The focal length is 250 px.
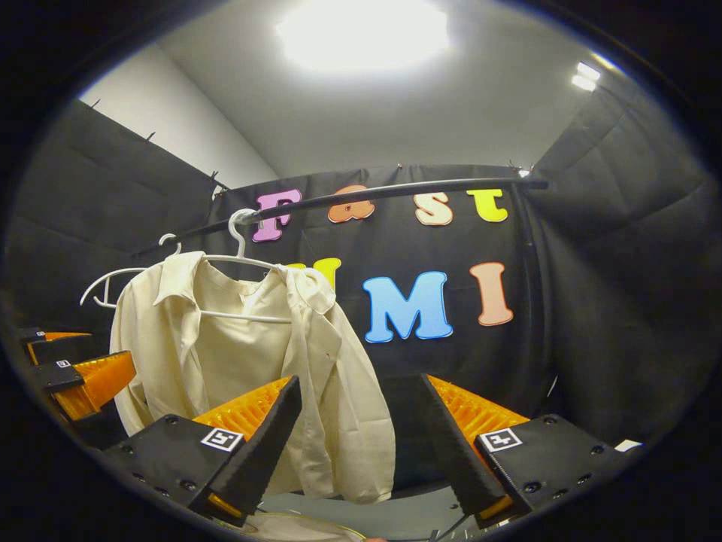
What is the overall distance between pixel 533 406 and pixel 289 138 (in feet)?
10.675

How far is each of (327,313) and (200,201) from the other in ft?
4.308

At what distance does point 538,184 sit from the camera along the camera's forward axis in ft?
0.750

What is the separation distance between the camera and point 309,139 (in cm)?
233.2

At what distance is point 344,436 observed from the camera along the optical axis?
0.305 metres

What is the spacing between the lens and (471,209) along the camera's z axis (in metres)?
1.004

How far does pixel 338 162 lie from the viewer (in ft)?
8.953

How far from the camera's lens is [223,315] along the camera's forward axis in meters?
0.297

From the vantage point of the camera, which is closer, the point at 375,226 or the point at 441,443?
the point at 441,443

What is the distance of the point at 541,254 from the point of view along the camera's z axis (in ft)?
2.519

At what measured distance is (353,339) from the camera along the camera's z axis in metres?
0.388

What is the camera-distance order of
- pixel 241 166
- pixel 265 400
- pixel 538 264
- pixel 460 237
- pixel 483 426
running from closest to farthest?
pixel 483 426, pixel 265 400, pixel 538 264, pixel 460 237, pixel 241 166

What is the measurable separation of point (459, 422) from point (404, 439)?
2.912 feet

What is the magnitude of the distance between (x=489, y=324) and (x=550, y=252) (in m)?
0.413

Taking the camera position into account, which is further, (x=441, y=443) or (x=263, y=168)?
(x=263, y=168)

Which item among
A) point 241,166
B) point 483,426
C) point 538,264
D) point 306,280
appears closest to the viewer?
point 483,426

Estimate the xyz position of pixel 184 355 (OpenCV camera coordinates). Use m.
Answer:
(-0.196, 0.105, 0.199)

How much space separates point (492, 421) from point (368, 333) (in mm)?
812

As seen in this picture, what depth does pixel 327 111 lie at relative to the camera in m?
1.926

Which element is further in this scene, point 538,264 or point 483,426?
point 538,264

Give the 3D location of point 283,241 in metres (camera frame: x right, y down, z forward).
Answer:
(-0.370, -0.162, 1.099)

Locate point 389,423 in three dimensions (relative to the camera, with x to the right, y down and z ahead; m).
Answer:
(0.051, 0.314, 0.355)

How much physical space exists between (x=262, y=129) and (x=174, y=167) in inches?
66.21
